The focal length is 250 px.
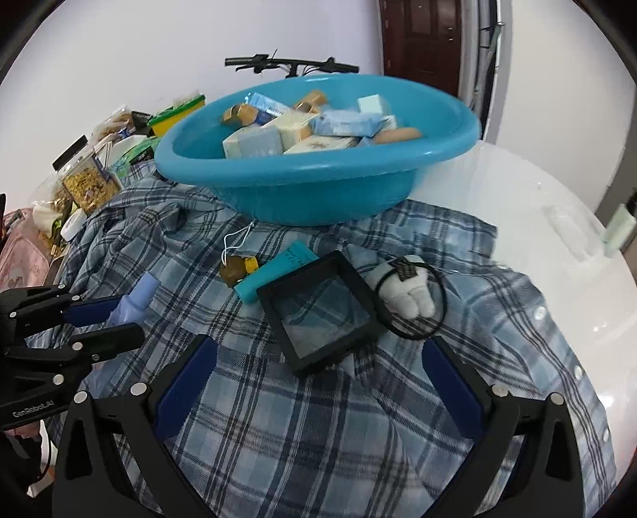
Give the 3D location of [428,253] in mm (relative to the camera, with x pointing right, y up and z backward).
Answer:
(93, 10, -191)

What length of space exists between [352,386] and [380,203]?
0.468 feet

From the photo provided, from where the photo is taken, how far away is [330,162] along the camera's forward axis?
116mm

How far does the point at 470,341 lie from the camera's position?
0.133 m

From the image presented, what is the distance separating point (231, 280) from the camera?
0.188m

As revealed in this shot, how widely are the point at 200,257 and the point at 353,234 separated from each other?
146 millimetres

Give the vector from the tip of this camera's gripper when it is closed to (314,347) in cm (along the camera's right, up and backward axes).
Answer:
(-0.3, -1.6, -2.3)

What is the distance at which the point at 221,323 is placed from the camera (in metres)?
0.178

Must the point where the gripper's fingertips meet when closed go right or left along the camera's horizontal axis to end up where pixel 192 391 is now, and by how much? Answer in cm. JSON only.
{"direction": "left", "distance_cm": 5.0}

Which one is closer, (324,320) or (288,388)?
(288,388)

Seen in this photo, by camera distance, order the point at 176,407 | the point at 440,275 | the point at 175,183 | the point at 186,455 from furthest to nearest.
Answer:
1. the point at 175,183
2. the point at 440,275
3. the point at 186,455
4. the point at 176,407

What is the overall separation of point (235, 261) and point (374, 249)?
0.115 metres

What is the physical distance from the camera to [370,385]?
0.137 metres

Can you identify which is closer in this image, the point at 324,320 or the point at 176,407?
the point at 176,407

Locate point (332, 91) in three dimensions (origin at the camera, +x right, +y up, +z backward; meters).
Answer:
(0.025, 0.284, -0.324)

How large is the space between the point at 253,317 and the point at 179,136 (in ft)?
0.710

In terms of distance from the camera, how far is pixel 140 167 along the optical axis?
334mm

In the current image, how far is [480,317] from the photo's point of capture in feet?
0.494

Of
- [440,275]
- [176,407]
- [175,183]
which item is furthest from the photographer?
[175,183]

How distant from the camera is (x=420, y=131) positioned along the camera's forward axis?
25.0 centimetres

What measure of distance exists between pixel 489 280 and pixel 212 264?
9.42 inches

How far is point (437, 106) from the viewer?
22.0 cm

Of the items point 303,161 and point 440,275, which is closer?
point 303,161

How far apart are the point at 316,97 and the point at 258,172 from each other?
27.6 centimetres

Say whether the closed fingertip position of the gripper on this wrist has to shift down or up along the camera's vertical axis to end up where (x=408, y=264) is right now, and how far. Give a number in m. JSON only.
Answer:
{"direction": "up", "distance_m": 0.038}

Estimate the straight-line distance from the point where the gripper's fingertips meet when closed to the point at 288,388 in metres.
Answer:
0.048

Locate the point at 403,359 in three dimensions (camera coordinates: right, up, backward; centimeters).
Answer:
(5.7, -6.2, -14.7)
